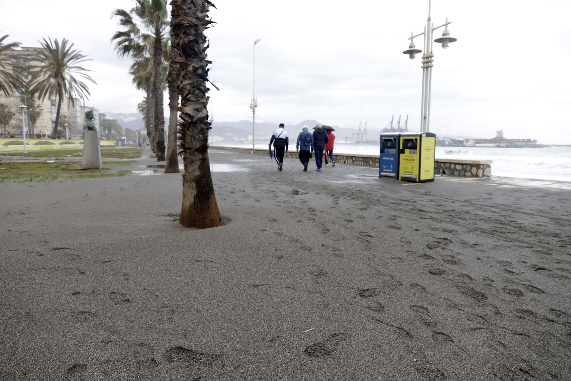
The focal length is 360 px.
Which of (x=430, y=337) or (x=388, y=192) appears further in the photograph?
(x=388, y=192)

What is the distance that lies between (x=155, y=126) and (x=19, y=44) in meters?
21.0

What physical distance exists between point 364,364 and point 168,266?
2.07 metres

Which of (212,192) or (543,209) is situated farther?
(543,209)

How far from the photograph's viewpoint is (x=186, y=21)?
4309 mm

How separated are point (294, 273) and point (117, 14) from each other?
63.4 feet

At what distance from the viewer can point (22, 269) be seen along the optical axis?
323 centimetres

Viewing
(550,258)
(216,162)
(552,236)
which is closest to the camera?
(550,258)

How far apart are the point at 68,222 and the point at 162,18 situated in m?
14.0

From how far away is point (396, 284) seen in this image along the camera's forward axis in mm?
3025

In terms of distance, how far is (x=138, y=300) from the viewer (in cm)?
269

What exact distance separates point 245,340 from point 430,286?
163 centimetres

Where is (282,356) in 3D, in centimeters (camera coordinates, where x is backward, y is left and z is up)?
(-204, 2, -93)

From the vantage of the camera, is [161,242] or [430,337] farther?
[161,242]

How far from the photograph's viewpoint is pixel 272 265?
3.44m

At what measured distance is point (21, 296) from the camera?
2.72m

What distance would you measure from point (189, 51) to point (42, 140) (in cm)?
4363

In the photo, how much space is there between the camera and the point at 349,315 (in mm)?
2510

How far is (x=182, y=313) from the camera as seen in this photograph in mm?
2514

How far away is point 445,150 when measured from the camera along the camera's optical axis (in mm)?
65250

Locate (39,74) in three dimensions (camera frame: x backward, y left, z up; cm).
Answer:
(-4184, 2823, 1329)

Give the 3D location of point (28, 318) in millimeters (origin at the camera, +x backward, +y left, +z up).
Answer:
(-2398, 1692, -842)

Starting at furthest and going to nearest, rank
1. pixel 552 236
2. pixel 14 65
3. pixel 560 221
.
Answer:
1. pixel 14 65
2. pixel 560 221
3. pixel 552 236
